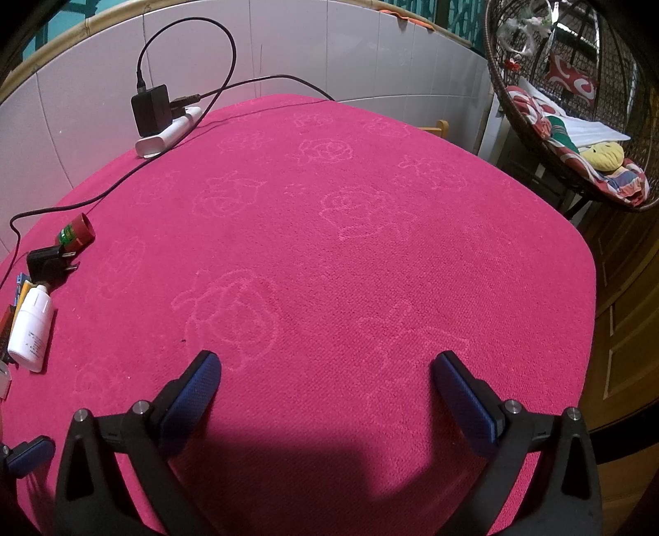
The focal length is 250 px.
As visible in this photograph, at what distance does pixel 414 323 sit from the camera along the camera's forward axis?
0.366 ft

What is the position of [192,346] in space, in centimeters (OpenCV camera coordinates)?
(-6.2, 3.2, 10.4)

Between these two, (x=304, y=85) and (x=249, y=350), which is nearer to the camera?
(x=249, y=350)

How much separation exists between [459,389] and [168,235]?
0.187m

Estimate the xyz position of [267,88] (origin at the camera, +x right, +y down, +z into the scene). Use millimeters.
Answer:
(-120, -383, 398)

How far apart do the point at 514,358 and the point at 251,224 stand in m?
0.169

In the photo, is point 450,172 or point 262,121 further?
point 262,121

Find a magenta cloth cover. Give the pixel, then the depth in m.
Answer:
[370,255], 0.137 m

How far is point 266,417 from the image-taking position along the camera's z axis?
8.6 cm

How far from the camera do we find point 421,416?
0.281 ft

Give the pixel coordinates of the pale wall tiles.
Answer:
[295,45]

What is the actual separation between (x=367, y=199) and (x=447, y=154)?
0.139 meters

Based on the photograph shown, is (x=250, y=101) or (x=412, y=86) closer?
(x=250, y=101)

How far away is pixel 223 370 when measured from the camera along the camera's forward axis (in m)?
0.098

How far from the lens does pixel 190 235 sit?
0.148 m

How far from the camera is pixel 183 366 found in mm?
97

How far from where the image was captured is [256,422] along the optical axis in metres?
0.085

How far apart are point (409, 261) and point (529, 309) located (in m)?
0.081

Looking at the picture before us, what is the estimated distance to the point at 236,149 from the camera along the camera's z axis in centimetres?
22.9
